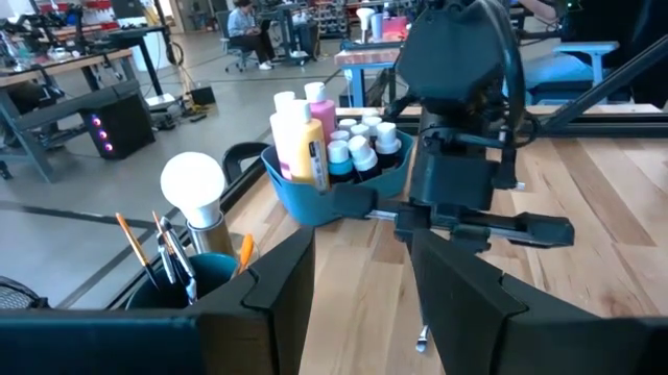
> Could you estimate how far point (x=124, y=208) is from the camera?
231.4 cm.
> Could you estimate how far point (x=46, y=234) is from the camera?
212.6 cm.
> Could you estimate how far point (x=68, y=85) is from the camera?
350.8 cm.
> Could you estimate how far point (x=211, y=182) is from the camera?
33.0 cm.
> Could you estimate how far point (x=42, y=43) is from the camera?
308.0 cm.
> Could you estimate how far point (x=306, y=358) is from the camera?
29.7 cm.
